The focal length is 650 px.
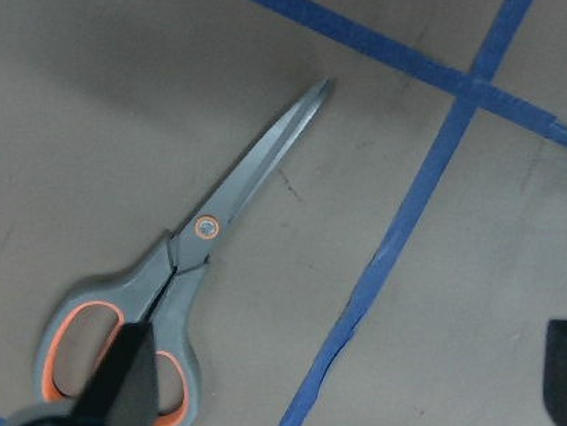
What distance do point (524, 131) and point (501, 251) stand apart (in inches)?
2.21

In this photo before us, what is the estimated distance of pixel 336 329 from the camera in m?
0.309

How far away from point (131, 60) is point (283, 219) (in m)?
0.095

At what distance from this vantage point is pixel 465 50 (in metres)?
0.261

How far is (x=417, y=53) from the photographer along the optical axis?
0.263 m

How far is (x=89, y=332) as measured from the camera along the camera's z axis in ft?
1.026

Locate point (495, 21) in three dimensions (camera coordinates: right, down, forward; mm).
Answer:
(86, -78, 256)

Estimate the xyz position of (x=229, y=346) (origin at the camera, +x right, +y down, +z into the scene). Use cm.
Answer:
(-2.6, 6.3, 31.5)

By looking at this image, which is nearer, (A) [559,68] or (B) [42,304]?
(A) [559,68]

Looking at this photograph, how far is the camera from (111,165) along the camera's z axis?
0.287 meters

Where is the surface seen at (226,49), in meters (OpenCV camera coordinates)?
(-0.024, -0.068, 0.266)

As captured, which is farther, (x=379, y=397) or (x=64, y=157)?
(x=379, y=397)

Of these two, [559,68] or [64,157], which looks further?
[64,157]

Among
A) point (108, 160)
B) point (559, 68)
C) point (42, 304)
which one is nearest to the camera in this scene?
point (559, 68)

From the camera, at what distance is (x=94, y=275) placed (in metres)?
0.305

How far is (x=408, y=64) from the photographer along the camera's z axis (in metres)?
0.264

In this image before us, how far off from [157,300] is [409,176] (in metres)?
0.126

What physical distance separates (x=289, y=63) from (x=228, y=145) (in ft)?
0.145

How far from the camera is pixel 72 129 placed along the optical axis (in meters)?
0.282

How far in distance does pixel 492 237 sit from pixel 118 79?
0.583ft

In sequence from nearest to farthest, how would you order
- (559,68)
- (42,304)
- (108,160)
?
1. (559,68)
2. (108,160)
3. (42,304)

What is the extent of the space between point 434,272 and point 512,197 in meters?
0.048

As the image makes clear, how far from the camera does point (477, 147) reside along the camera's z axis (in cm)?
27.5
